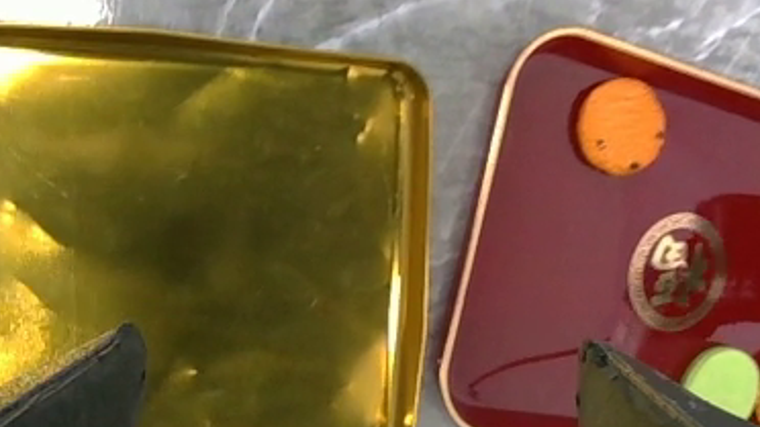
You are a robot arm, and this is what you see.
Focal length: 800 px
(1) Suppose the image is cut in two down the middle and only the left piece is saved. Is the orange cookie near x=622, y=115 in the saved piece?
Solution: no
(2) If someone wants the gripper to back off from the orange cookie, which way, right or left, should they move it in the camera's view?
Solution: left
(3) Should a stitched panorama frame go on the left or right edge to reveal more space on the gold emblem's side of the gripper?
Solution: right
